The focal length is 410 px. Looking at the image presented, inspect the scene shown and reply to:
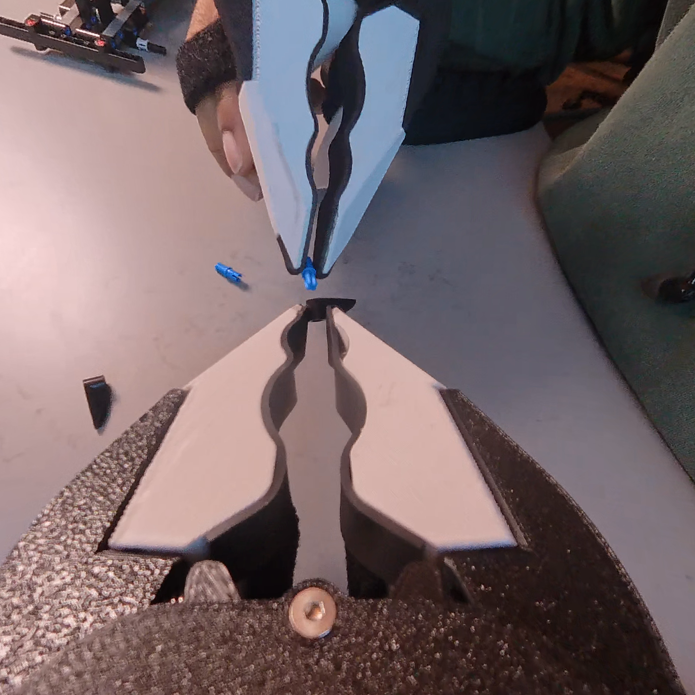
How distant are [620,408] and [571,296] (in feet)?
0.243

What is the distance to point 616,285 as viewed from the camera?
23.5 cm

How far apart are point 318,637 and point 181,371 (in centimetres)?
15.6

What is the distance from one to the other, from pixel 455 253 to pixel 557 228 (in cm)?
7.2

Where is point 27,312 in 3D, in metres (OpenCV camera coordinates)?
(-0.151, -0.016, 0.184)

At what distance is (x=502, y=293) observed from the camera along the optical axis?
0.251m

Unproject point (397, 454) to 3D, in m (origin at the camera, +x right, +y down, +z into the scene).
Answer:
(0.010, 0.021, 0.080)

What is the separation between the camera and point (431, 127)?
1.015 feet

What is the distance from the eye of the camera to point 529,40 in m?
0.322

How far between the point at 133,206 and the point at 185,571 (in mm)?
227

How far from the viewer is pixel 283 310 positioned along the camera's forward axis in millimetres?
214

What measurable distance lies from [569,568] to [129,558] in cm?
6.7

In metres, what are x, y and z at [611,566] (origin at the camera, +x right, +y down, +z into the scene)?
(0.040, 0.033, 0.063)

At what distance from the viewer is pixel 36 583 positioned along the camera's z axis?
5.5 centimetres

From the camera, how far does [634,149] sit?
0.764 ft

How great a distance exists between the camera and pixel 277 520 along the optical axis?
0.070 meters

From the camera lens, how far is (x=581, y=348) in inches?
9.48
